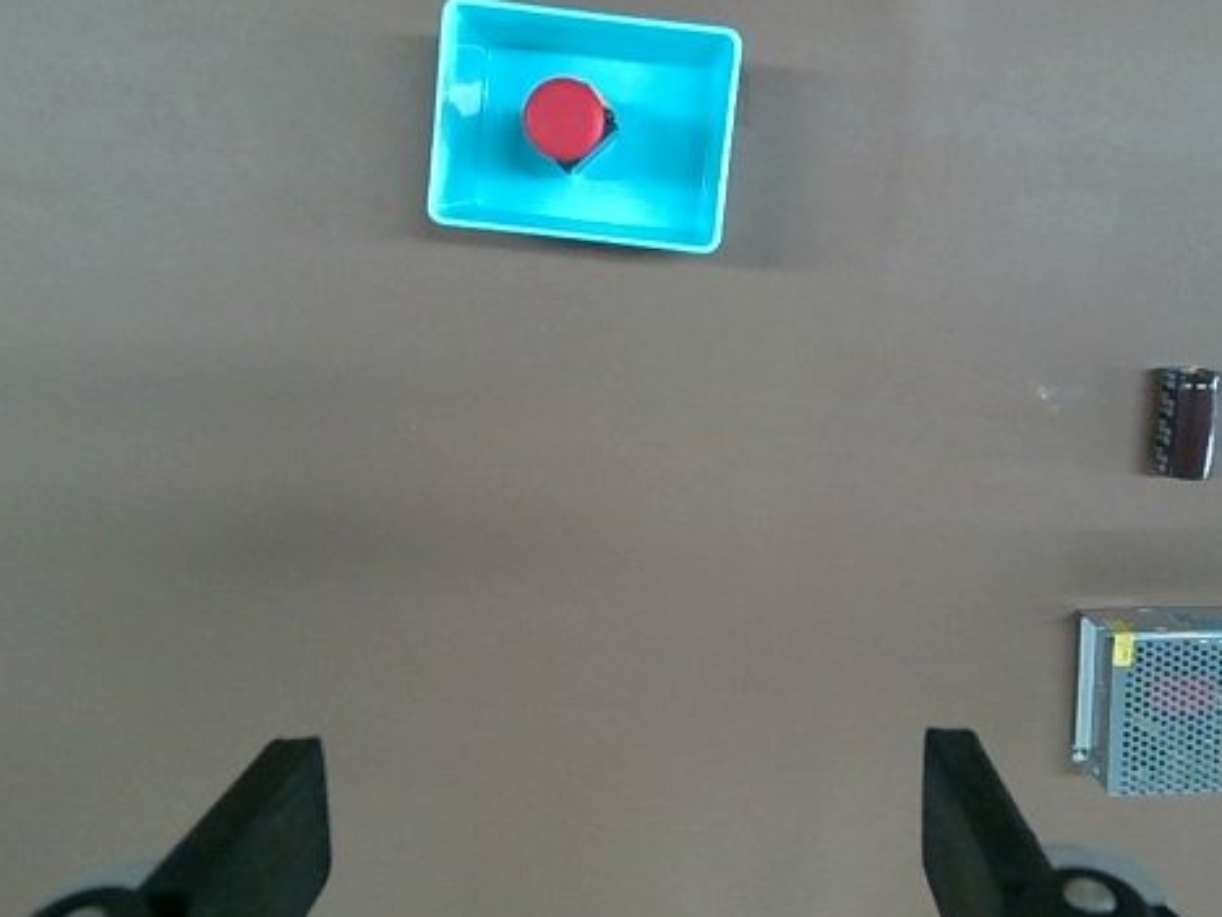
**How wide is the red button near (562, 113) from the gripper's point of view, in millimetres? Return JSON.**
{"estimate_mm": 38}

